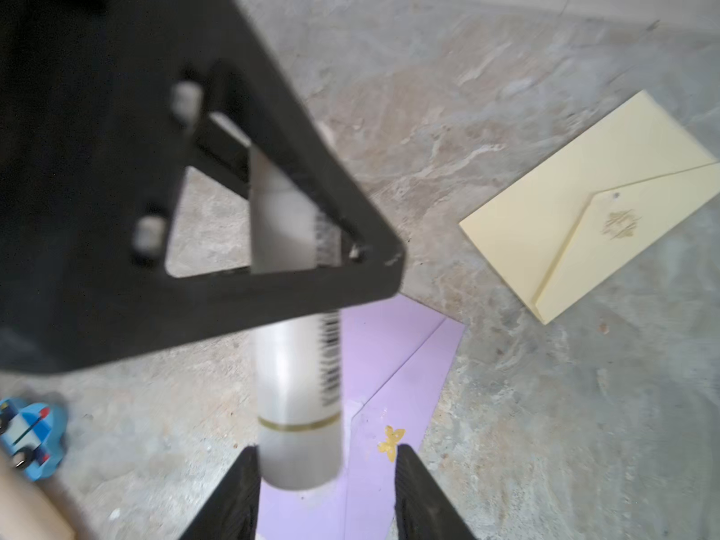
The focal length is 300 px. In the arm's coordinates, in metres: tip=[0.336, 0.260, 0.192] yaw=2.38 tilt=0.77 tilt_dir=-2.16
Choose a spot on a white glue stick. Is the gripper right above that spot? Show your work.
White glue stick: at (305, 467)
Where the gripper would land: (317, 464)
Error right in the image ≈ -0.001 m
Error up in the image ≈ 0.004 m
Image right, in the arm's axes = (cos(yaw), sin(yaw)) = (cos(2.38), sin(2.38)) = (-0.724, 0.690)
Image up, in the arm's axes = (-sin(yaw), cos(yaw)) = (-0.690, -0.724)
Move = error right * image right + error up * image up = -0.001 * (-0.724, 0.690) + 0.004 * (-0.690, -0.724) = (-0.002, -0.004) m
Target = tip + move = (0.336, 0.260) + (-0.002, -0.004) = (0.334, 0.256) m
Length of the move = sqrt((-0.002)^2 + (-0.004)^2) = 0.004 m
Lined up (within 0.02 m)? 0.004 < 0.02, so yes
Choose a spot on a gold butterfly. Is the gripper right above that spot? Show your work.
Gold butterfly: at (386, 447)
Where the gripper would land: (317, 464)
Error right in the image ≈ 0.026 m
Error up in the image ≈ -0.022 m (measured in the arm's xy plane; from this camera angle, the point appears above the landing spot)
Image right, in the arm's axes = (cos(yaw), sin(yaw)) = (cos(2.38), sin(2.38)) = (-0.724, 0.690)
Image up, in the arm's axes = (-sin(yaw), cos(yaw)) = (-0.690, -0.724)
Move = error right * image right + error up * image up = 0.026 * (-0.724, 0.690) + (-0.022) * (-0.690, -0.724) = (-0.004, 0.034) m
Target = tip + move = (0.336, 0.260) + (-0.004, 0.034) = (0.332, 0.294) m
Length of the move = sqrt((-0.004)^2 + 0.034^2) = 0.034 m
Lined up (within 0.02 m)? 0.034 >= 0.02, so no
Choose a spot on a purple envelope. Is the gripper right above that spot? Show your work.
Purple envelope: at (401, 340)
Where the gripper would land: (317, 464)
Error right in the image ≈ 0.045 m
Error up in the image ≈ 0.058 m
Image right, in the arm's axes = (cos(yaw), sin(yaw)) = (cos(2.38), sin(2.38)) = (-0.724, 0.690)
Image up, in the arm's axes = (-sin(yaw), cos(yaw)) = (-0.690, -0.724)
Move = error right * image right + error up * image up = 0.045 * (-0.724, 0.690) + 0.058 * (-0.690, -0.724) = (-0.073, -0.011) m
Target = tip + move = (0.336, 0.260) + (-0.073, -0.011) = (0.263, 0.249) m
Length of the move = sqrt((-0.073)^2 + (-0.011)^2) = 0.074 m
Lined up (within 0.02 m)? 0.074 >= 0.02, so no
